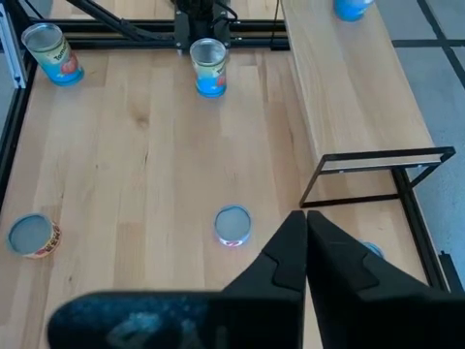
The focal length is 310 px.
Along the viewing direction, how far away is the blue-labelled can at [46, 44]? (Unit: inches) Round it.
Roughly 23 inches.
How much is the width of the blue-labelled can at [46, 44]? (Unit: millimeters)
About 66 millimeters, judging by the image.
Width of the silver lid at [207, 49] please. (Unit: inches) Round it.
Around 3 inches, I'd say.
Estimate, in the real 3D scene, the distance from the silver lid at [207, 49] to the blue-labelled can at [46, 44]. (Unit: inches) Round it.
It's about 12 inches.
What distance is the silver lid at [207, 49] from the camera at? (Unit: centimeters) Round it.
The camera is 60 centimeters from the silver lid at [207, 49].
